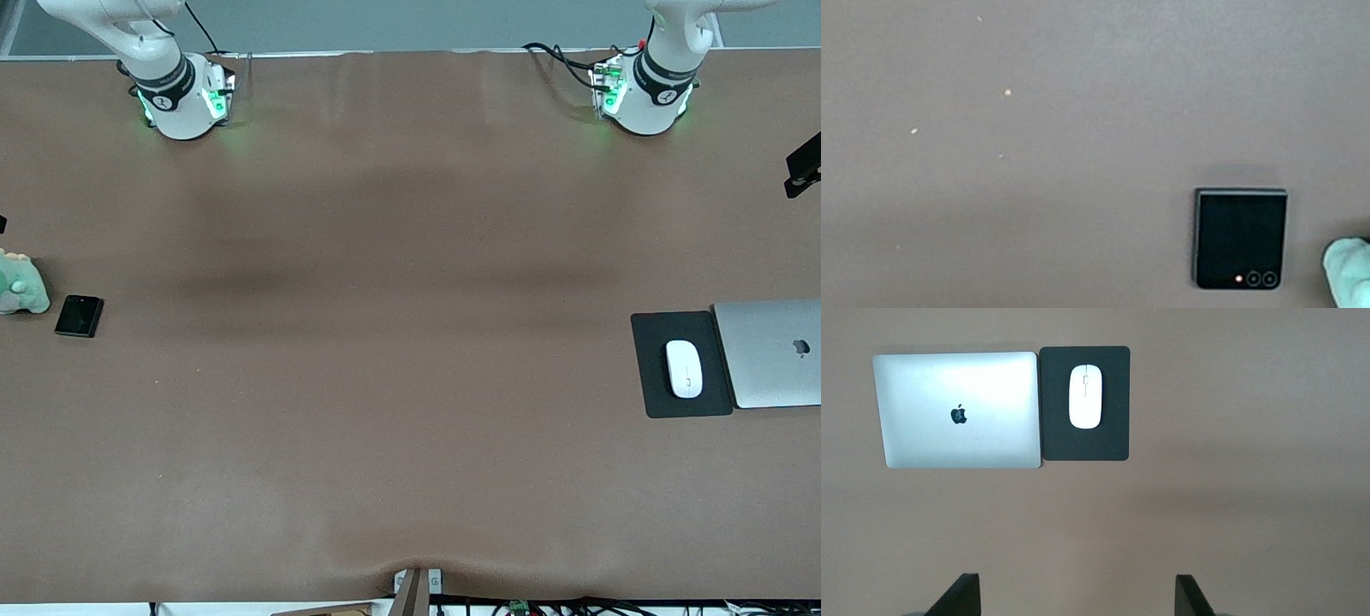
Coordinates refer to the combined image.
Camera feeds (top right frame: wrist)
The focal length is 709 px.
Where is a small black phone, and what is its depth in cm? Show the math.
Pixel: (1243, 238)
Endpoints: (1239, 188), (1239, 288)
Span in pixels = 288 − 188 = 100 px
Real span ≈ 8.4 cm
Depth = focal length × real span ÷ span in pixels = 709 × 8.4 ÷ 100 = 59.6 cm
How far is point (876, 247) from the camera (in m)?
0.59
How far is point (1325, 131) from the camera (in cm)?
56.5
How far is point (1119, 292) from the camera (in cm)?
59.7
